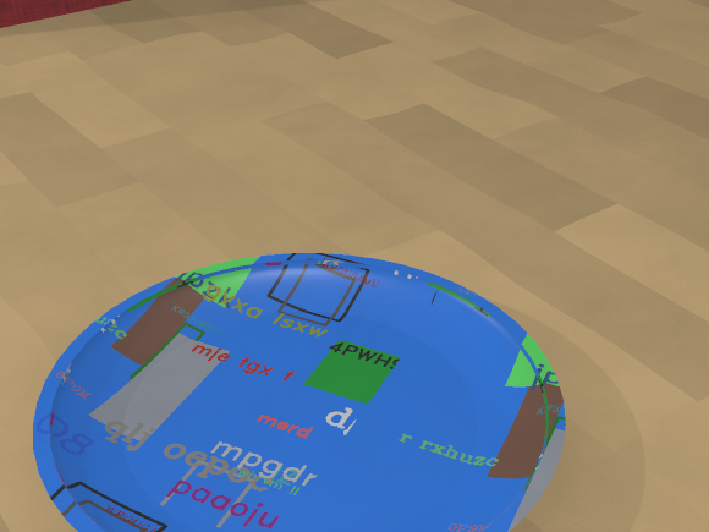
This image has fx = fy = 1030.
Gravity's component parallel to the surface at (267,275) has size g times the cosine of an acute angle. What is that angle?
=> 62°.
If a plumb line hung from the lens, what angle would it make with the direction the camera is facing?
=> 57°.
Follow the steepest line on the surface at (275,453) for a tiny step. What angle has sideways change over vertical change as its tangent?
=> 90°.
